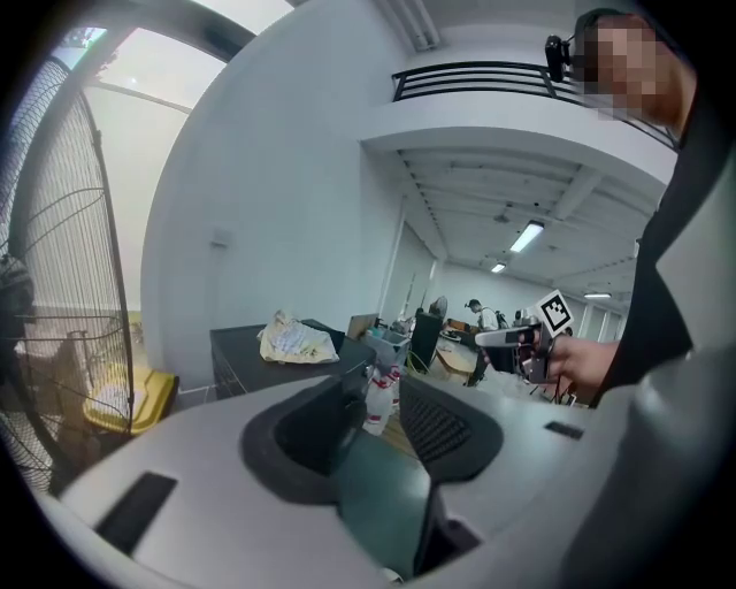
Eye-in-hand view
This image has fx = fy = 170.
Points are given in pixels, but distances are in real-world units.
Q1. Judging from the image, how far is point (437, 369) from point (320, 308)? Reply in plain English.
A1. The actual distance between point (437, 369) and point (320, 308) is close to 2.62 m.

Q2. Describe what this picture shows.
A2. A fisheye view past dark gripper jaws shows a bright white room with a cluttered work area, a person in the background, and someone on the right holding a device with a black-and-white square marker.

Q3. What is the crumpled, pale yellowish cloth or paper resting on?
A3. It is resting on top of a dark cabinet against the white wall.

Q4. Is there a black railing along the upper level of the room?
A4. Yes, there is.

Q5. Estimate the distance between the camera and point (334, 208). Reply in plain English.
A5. From the viewpoint of this photo, point (334, 208) is 1.30 m away.

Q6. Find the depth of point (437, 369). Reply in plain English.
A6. Seen from the camera, point (437, 369) lies at a depth of 2.97 m.

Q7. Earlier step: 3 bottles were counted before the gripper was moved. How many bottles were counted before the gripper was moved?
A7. 3 bottles were counted before the gripper was moved.

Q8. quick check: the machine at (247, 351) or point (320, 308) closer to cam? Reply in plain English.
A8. Between point (320, 308) and the machine at (247, 351), the nearer to the camera turns out to be the machine at (247, 351).

